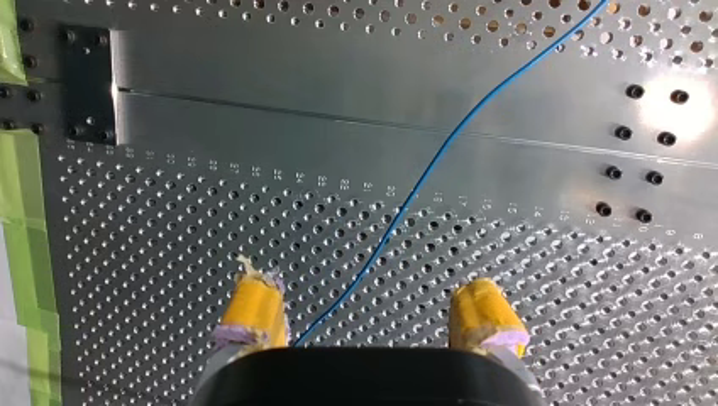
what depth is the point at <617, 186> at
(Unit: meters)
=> Approx. 0.392 m
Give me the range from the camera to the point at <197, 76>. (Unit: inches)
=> Approx. 16.9 in
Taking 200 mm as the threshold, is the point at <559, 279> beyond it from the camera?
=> Yes
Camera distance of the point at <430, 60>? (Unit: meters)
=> Approx. 0.389 m
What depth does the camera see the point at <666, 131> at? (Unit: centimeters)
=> Approx. 37.4 cm
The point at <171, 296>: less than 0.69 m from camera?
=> Yes
